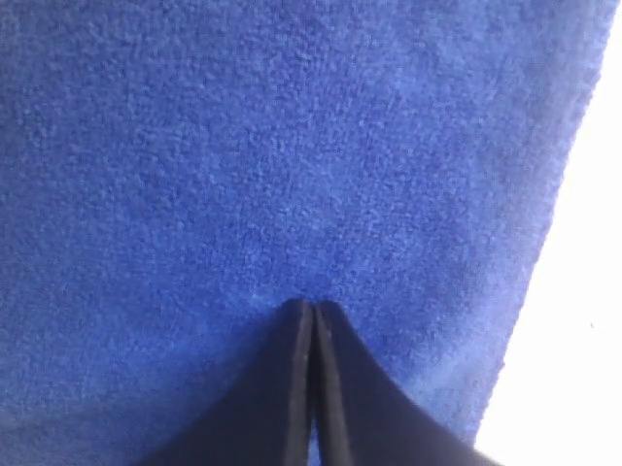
| closest to lens, the spot at (x=334, y=449) or the spot at (x=542, y=444) | the spot at (x=334, y=449) |
| the spot at (x=339, y=315) depth from viewpoint | 10.7 centimetres |
| the spot at (x=568, y=227) camera range | 13.6 centimetres |
| the spot at (x=351, y=423) distance to camera | 6.9 centimetres |
| the spot at (x=562, y=254) range from camera | 13.9 centimetres |
| camera-to-spot at (x=307, y=311) distance | 11.0 centimetres |
